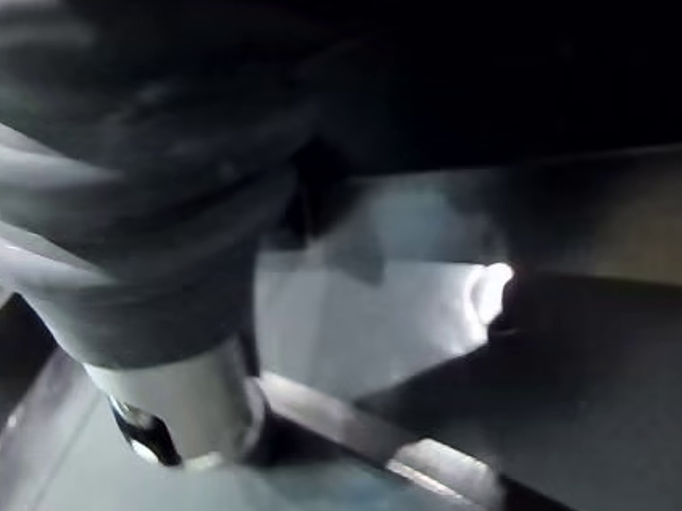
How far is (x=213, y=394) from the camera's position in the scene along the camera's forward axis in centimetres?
14.2

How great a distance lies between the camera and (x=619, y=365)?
0.420 feet

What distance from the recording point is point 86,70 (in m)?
0.071

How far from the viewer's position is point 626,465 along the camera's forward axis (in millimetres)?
115

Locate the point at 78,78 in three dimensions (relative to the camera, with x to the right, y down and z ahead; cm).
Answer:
(-3.6, -2.4, 7.1)

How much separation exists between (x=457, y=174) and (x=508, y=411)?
77 millimetres

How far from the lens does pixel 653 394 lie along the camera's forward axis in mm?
120

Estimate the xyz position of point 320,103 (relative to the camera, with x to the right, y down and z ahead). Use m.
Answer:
(-0.004, -0.027, 0.089)

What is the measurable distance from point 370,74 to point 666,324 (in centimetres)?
10.6

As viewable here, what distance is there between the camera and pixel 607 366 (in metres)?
0.129

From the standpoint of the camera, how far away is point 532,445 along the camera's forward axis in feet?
0.425

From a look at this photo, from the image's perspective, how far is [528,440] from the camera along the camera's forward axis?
131 millimetres

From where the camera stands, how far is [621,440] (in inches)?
4.67

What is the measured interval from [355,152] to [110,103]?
4.6cm

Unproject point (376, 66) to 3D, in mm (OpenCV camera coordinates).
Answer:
(6, -32, 83)
